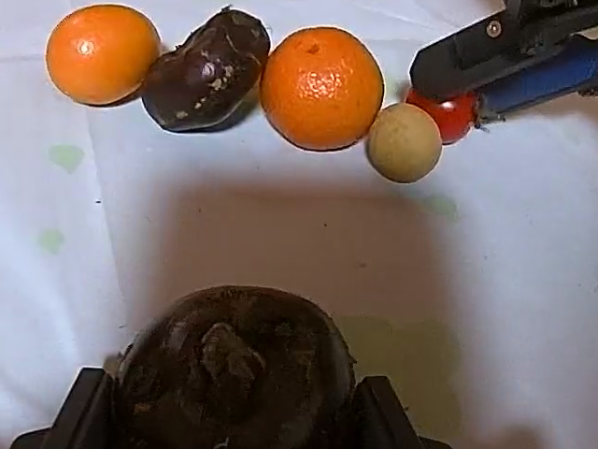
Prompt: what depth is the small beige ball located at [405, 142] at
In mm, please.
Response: That's 167 mm.

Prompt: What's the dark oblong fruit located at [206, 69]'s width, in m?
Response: 0.029 m or so.

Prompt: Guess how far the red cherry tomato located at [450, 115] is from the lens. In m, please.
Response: Somewhere near 0.183 m.

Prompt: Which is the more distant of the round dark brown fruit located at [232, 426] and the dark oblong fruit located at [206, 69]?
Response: Probably the dark oblong fruit.

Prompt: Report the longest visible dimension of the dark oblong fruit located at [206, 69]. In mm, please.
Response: It's about 45 mm long.

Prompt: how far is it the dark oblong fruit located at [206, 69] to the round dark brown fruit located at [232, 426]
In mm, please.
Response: Somewhere around 106 mm.

